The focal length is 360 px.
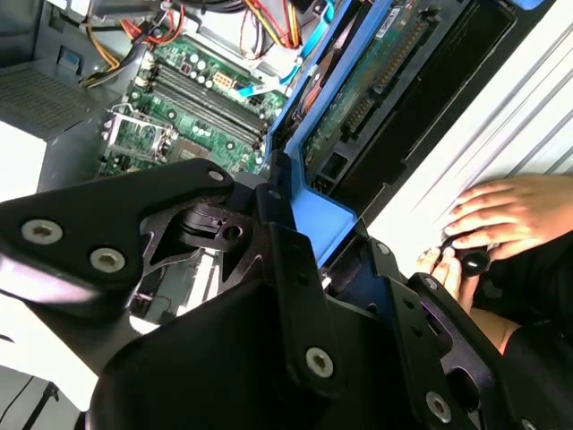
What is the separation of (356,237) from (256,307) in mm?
68

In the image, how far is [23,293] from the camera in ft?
0.204

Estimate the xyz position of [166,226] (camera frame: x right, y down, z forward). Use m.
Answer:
(-0.032, 0.004, 0.096)

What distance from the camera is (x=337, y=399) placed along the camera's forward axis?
0.062 meters

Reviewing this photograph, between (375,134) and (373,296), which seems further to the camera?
(375,134)

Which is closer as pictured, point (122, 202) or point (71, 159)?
point (122, 202)

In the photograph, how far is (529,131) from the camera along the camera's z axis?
43.0 centimetres

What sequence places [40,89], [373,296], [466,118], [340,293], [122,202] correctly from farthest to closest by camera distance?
[466,118], [40,89], [340,293], [373,296], [122,202]

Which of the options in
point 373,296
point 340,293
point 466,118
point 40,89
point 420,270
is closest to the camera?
point 373,296

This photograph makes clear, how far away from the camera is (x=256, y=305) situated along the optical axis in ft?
0.260

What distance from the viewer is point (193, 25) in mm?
362

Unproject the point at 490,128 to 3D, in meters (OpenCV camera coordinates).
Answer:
(0.251, -0.104, 0.430)

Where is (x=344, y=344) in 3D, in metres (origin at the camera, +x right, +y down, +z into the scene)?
(0.013, 0.030, 0.081)

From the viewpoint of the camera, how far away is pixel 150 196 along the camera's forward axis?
0.087 m

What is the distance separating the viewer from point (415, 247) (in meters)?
0.523

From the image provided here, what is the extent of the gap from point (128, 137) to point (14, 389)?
1.428 meters

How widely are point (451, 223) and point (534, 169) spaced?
0.399 feet

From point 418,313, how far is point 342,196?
0.200 ft

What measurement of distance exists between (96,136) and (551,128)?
1.750 ft

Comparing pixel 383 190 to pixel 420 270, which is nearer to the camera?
pixel 383 190

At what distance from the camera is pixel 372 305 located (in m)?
0.106

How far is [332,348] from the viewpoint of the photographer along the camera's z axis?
0.229ft

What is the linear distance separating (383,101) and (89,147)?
1.143 ft
